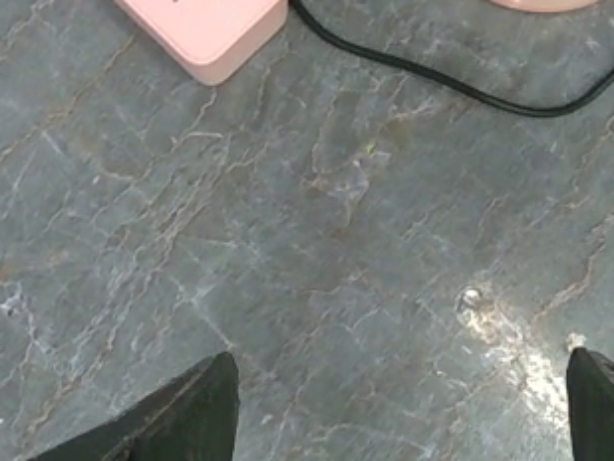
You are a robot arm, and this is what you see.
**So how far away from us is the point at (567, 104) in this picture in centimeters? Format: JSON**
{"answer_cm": 28.1}

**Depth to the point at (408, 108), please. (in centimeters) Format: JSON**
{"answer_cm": 28.3}

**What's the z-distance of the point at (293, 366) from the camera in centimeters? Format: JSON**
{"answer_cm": 27.0}

